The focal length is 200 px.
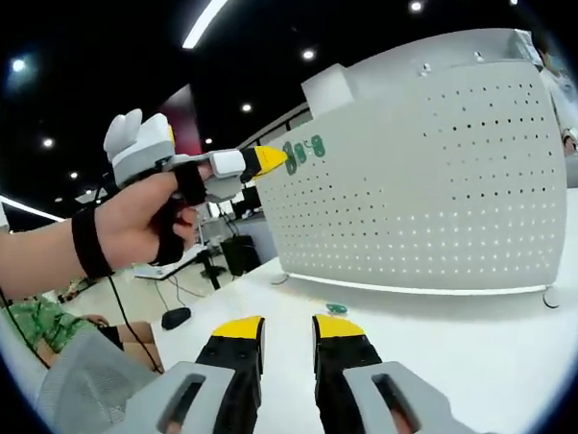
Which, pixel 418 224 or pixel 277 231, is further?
pixel 277 231

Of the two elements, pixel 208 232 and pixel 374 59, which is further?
pixel 208 232

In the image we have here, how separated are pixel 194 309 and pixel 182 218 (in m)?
0.467

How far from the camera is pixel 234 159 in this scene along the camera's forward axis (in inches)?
6.88

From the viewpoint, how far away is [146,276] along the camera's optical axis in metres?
0.638

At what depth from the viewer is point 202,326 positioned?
1.340 feet

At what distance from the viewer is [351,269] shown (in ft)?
1.380

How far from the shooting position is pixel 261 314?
0.421 metres

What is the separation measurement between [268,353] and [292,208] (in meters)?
0.330

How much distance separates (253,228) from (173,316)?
7.332 feet

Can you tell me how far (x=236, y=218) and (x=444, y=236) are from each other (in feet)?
10.098

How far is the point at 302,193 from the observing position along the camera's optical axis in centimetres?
45.8

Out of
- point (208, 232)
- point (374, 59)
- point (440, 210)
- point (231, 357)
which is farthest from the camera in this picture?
point (208, 232)

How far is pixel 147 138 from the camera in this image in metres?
0.140

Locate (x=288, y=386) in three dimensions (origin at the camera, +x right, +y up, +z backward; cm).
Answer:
(-0.1, -23.4, -20.8)

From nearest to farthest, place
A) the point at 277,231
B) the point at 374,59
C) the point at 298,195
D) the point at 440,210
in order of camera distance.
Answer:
the point at 440,210
the point at 298,195
the point at 277,231
the point at 374,59

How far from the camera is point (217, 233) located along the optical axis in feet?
15.536

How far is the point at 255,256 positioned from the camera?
2707mm

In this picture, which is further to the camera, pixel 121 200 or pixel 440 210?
pixel 440 210

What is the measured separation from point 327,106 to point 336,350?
298.3cm

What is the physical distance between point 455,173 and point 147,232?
388 mm

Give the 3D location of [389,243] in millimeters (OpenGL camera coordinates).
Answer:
(186, -48, -342)

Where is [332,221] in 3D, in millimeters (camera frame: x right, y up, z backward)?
(92, -9, -422)
